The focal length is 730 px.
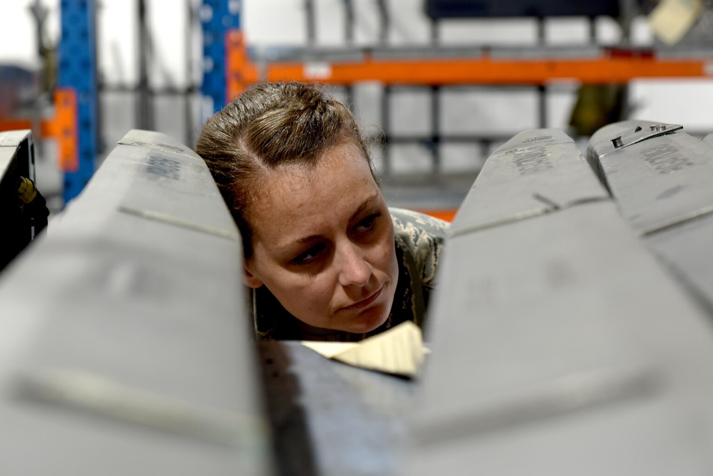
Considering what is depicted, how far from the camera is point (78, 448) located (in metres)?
0.23

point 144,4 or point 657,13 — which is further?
point 144,4

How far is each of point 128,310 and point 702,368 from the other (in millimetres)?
211

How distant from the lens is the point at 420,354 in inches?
16.0

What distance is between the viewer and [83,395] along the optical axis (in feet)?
0.79

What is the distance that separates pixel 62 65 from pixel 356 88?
2556 mm

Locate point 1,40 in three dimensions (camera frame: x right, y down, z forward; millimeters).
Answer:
(-2084, -1159, 4229)

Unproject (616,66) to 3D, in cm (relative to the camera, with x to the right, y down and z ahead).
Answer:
(74, -49, 209)

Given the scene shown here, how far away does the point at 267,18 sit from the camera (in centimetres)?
443

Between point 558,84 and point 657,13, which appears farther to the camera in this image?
point 558,84

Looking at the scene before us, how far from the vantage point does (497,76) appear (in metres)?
2.06

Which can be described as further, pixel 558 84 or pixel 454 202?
pixel 558 84

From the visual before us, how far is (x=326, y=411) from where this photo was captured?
361 mm

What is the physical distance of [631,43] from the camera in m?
2.20

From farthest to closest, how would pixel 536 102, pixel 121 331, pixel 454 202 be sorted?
1. pixel 536 102
2. pixel 454 202
3. pixel 121 331

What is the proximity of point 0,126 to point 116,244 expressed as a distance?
2.34m

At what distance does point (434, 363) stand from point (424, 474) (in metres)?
0.05

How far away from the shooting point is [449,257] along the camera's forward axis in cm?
37

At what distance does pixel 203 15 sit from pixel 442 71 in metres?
0.71

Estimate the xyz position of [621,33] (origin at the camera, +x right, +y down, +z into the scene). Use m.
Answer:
(1.04, -0.81, 2.92)

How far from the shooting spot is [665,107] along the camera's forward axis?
4539 mm

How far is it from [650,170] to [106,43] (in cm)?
427

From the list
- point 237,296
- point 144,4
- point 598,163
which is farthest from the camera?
point 144,4
